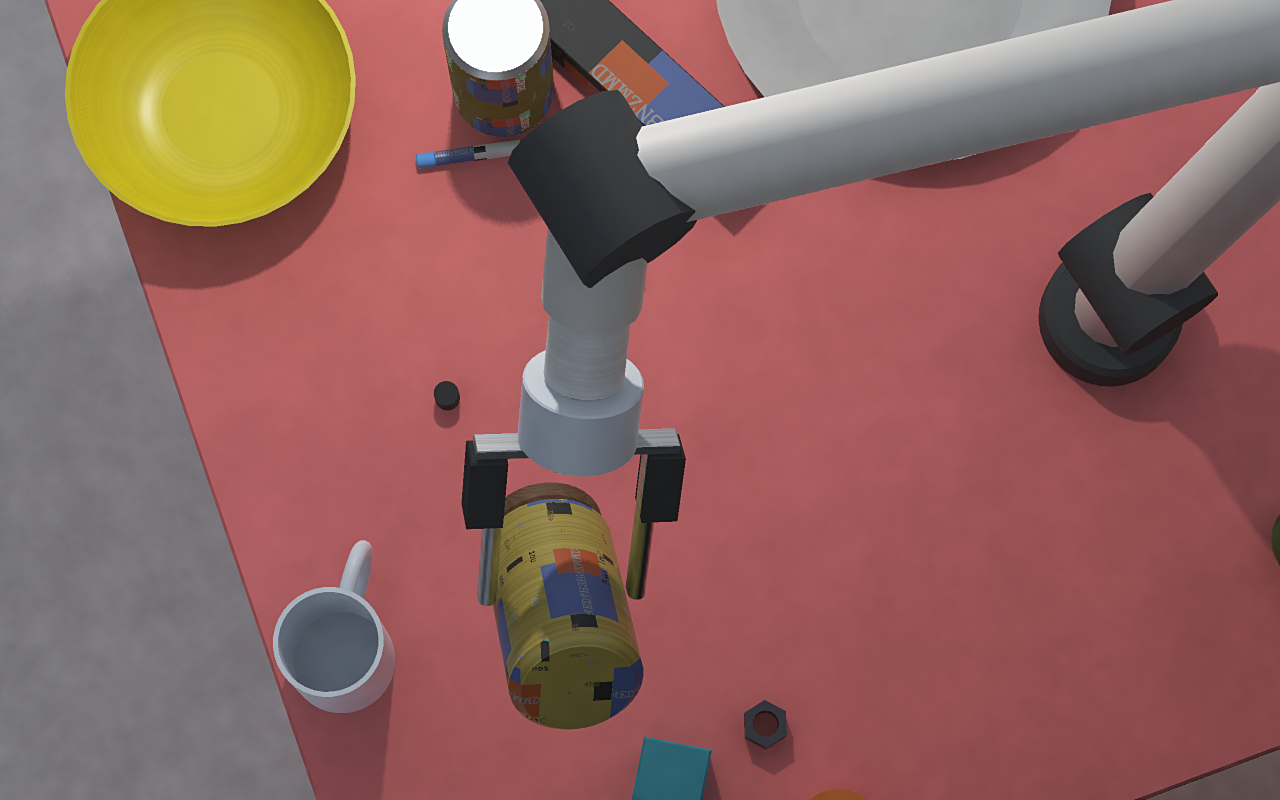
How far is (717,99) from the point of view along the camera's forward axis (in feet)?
6.150

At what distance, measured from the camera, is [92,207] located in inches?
109.56

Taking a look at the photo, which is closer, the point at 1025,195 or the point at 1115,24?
the point at 1115,24

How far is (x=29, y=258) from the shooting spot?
2771mm

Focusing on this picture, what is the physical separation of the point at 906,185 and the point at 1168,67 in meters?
0.483

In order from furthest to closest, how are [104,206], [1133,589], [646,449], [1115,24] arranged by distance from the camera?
[104,206], [1133,589], [646,449], [1115,24]

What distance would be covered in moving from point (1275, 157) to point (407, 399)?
1.932ft

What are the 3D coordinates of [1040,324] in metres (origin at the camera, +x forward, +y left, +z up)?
(1.833, -0.257, 0.048)

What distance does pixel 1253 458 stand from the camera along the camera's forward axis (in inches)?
71.83

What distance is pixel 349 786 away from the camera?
69.95 inches

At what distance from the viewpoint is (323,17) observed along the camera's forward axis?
1.843 meters

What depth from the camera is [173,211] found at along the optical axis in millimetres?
1823

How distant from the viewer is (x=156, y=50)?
6.136ft

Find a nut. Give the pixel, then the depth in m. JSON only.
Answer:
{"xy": [773, 712], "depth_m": 1.774}

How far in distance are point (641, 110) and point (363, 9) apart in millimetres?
204

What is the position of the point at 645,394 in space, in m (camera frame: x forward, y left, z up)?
(1.832, -0.004, 0.004)

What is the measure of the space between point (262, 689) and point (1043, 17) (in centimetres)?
114.1

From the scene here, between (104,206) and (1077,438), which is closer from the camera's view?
(1077,438)

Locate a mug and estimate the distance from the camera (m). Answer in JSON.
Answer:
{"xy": [336, 642], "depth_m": 1.792}
